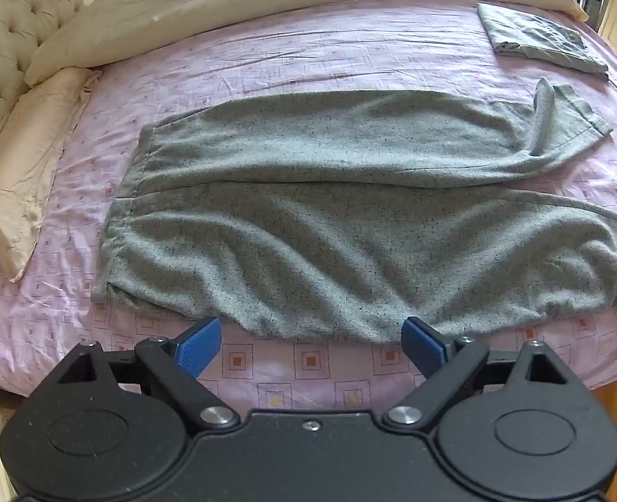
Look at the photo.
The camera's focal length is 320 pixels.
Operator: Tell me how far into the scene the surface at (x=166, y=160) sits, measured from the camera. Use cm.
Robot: 43.6 centimetres
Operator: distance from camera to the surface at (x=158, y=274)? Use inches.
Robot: 13.9 inches
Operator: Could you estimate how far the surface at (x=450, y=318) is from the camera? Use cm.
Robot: 30.3 centimetres
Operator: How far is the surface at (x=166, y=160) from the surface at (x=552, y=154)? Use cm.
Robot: 56.5 centimetres
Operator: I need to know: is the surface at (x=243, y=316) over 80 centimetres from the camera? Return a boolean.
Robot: false
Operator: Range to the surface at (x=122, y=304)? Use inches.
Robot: 13.8 inches
